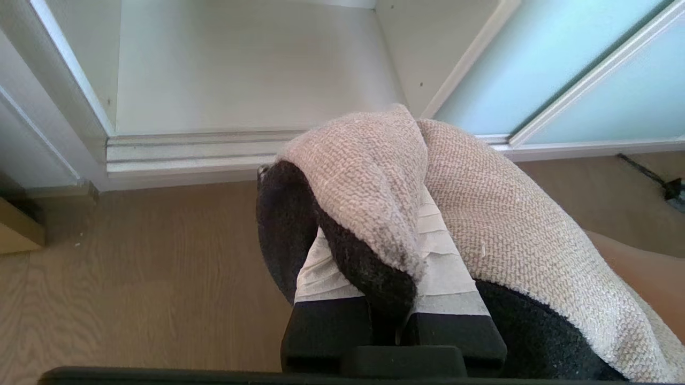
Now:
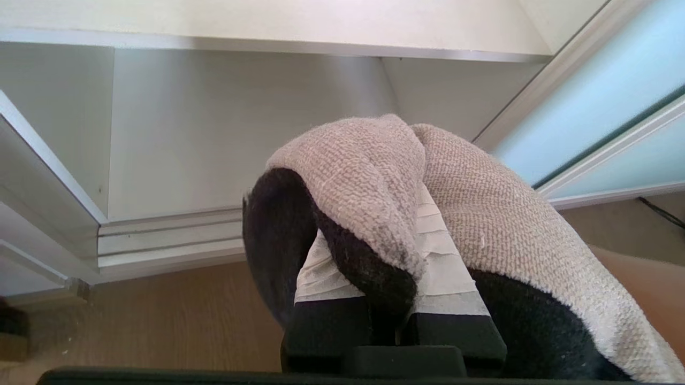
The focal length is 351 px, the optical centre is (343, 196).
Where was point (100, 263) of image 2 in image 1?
[109, 168]
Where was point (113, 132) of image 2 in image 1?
[122, 62]
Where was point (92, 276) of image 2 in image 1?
[102, 179]
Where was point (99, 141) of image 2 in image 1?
[109, 63]
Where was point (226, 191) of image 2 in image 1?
[223, 117]
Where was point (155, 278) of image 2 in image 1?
[157, 190]
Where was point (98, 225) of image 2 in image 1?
[107, 138]
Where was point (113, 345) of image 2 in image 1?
[119, 243]
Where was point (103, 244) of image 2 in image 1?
[111, 152]
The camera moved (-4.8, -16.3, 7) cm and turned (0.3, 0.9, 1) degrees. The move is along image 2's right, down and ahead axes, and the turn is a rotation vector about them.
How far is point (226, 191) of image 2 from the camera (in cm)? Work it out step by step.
Same point in image 1: (223, 117)
Lens distortion: small
Without the rotation = (223, 117) rotated by (-0.3, -0.9, -1) degrees = (216, 121)
Shift in y = 121 - 191 = -70 px
Pixels from centre = 121 - 196 = -75 px
Depth = (focal length * move down - pixels from centre * move ahead) / shift = (351 * (-16.3) - (-75) * 7) / (-70) = (-5721.3 - (-525)) / (-70) = -5196.3 / (-70) = 74.2 cm
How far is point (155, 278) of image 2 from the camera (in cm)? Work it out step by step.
Same point in image 1: (157, 190)
Lens distortion: small
Without the rotation = (157, 190) rotated by (-0.3, -0.9, -1) degrees = (150, 195)
Shift in y = 195 - 278 = -83 px
Pixels from centre = 195 - 196 = -1 px
Depth = (focal length * move down - pixels from centre * move ahead) / shift = (351 * (-16.3) - (-1) * 7) / (-83) = (-5721.3 - (-7)) / (-83) = -5714.3 / (-83) = 68.8 cm
